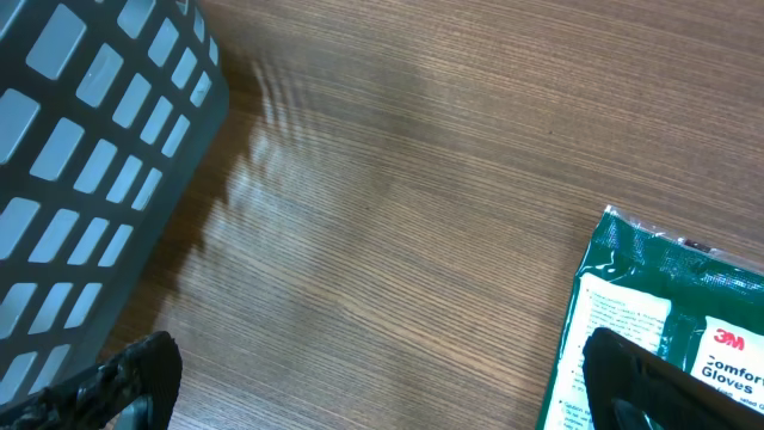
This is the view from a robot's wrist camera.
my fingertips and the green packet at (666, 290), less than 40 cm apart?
yes
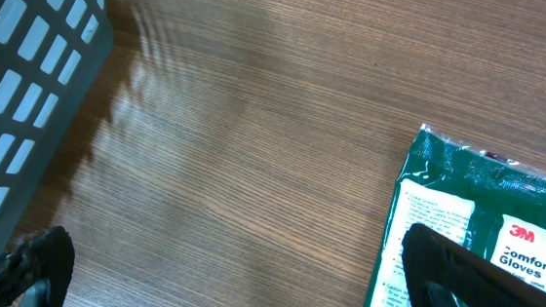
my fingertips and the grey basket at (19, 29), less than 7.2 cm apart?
no
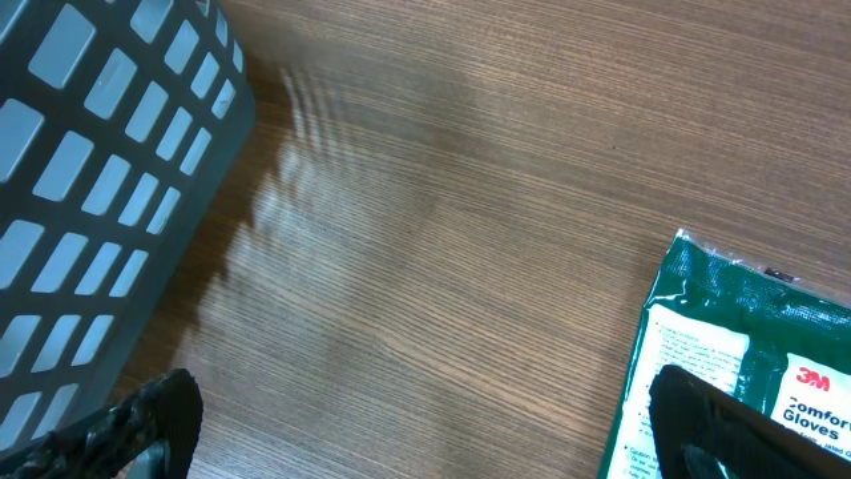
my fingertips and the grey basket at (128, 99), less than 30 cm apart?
yes
